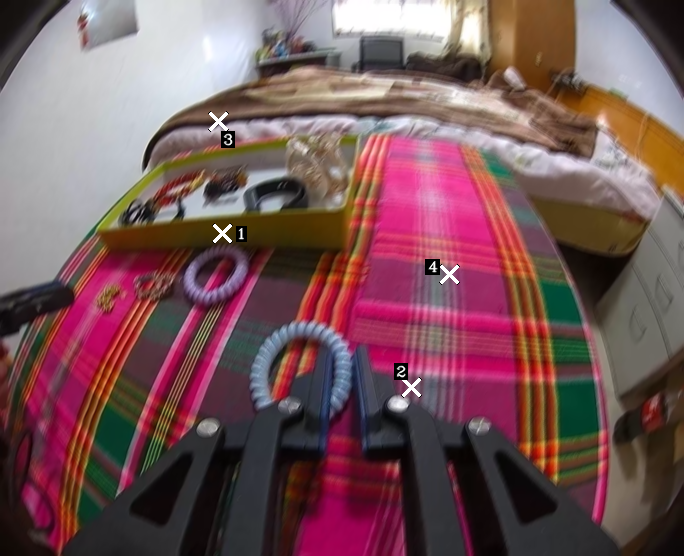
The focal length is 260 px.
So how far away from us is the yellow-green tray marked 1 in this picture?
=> Around 0.178m
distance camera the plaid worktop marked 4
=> Around 0.162m
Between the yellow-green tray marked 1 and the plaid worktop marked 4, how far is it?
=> Around 0.162m
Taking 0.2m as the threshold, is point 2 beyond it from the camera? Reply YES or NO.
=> NO
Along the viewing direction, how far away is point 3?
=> Around 0.621m
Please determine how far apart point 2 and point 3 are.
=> Around 0.850m
